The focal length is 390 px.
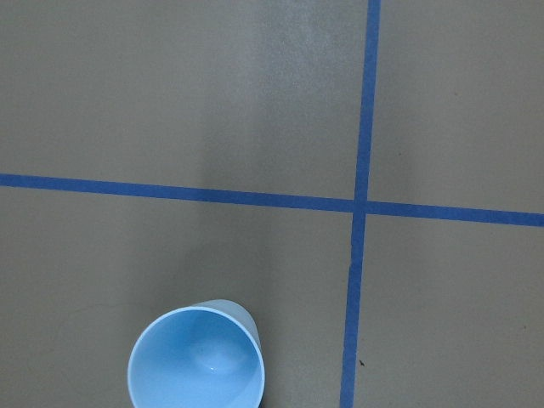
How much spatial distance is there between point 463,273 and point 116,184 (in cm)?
28.0

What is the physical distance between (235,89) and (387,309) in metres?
0.210

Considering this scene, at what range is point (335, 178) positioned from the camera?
30.8cm

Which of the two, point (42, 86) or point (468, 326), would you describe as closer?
point (468, 326)

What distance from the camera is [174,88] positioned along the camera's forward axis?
31.7 cm

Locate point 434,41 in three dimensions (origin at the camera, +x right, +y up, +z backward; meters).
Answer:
(0.129, 0.129, -0.312)

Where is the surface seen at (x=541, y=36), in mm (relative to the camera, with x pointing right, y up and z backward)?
(214, 131, -309)

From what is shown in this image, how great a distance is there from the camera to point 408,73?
1.020 feet

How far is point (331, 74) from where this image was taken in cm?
31.3

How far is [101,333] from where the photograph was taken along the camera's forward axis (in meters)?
0.306

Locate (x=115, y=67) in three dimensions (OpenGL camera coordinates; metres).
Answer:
(-0.128, 0.110, -0.320)

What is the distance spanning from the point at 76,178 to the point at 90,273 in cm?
7.7

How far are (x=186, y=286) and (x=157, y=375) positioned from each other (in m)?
0.073

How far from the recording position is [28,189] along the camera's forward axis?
31.6 centimetres

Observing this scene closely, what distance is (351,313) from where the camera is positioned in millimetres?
300

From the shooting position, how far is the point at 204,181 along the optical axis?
12.26 inches

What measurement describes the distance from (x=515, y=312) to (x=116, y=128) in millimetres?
342

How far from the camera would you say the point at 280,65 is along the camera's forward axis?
0.315 metres

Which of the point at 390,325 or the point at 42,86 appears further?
the point at 42,86

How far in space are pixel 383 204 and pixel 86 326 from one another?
25.2 centimetres
